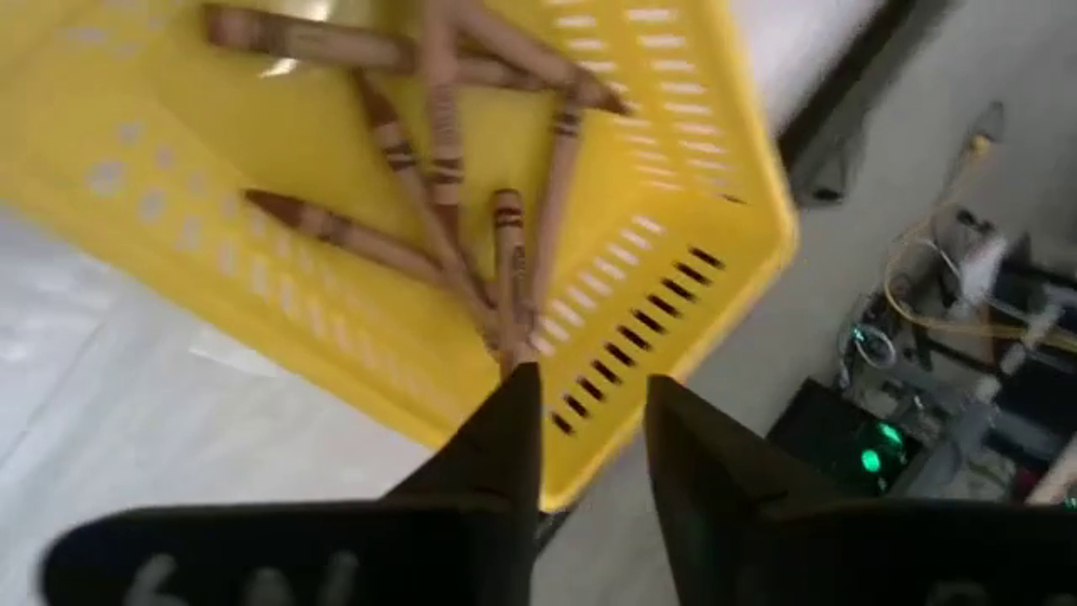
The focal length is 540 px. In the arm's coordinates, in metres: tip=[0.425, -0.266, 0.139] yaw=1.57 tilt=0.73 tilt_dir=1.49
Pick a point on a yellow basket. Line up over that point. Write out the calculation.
Yellow basket: pixel (202, 201)
Where the gripper would land: (398, 283)
Offset right in the picture ≈ -0.048 m
Offset up in the picture ≈ 0.035 m
Picture right, in the arm's axes = (cos(yaw), sin(yaw)) = (cos(1.57), sin(1.57)) = (0.001, 1.000)
Picture up, in the arm's axes = (-sin(yaw), cos(yaw)) = (-1.000, 0.001)
Move = offset right × picture right + offset up × picture up = -0.048 × (0.001, 1.000) + 0.035 × (-1.000, 0.001) = (-0.035, -0.048) m
Target = tip + move = (0.425, -0.266) + (-0.035, -0.048) = (0.390, -0.314) m
Distance to move = √((-0.035)² + (-0.048)²) = 0.059 m
Lined up before moving (within 0.02 m)? 0.059 ≥ 0.02, so no
